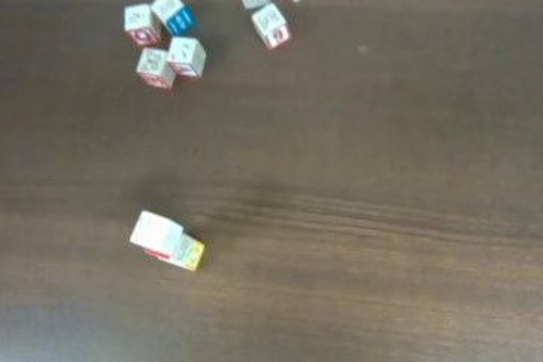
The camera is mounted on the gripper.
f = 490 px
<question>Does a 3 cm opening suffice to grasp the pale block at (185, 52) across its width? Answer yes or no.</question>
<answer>no</answer>
